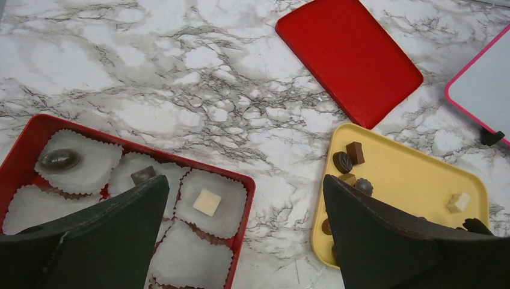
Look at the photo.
To bring the dark brown oval chocolate near 342,162 to the middle of the view, should the image content be dragged right or left?
Answer:
left
Moving a pointer rightward across the image, is the white square near 207,201 reached after the dark brown oval chocolate near 342,162?
Answer:
no
To retreat from the red box near 18,174, should a gripper at the image's centre head left or right in the picture?
Answer:
right
A vertical line starts at the photo's centre and slides sideways. To reach a side edge without ever crossing the red box near 18,174, which way should it slide, right or left?
Answer:
right
